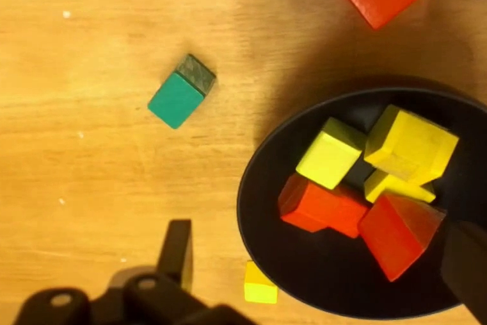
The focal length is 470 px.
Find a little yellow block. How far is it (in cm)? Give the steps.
Position in the image: (411, 146)
Endpoints: (371, 129), (447, 165)
Size in pixels = √((447 − 371)² + (165 − 129)²) = 84 px
Physical size ≈ 4.9 cm
Depth = focal length × physical size ÷ size in pixels = 470 × 4.9 ÷ 84 = 27.4 cm
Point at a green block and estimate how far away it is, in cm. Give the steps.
Position in the image: (178, 98)
Endpoints: (160, 88), (190, 113)
Size in pixels = √((190 − 160)² + (113 − 88)²) = 39 px
Physical size ≈ 2.4 cm
Depth = focal length × physical size ÷ size in pixels = 470 × 2.4 ÷ 39 = 28.9 cm
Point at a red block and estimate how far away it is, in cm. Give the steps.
Position in the image: (400, 223)
Endpoints: (375, 258), (419, 201)
Size in pixels = √((419 − 375)² + (258 − 201)²) = 72 px
Physical size ≈ 4.6 cm
Depth = focal length × physical size ÷ size in pixels = 470 × 4.6 ÷ 72 = 30.0 cm
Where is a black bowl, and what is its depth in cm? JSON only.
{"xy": [320, 265], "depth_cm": 34.4}
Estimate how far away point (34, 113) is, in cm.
35.2
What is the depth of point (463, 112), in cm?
26.0
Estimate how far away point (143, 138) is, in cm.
34.8
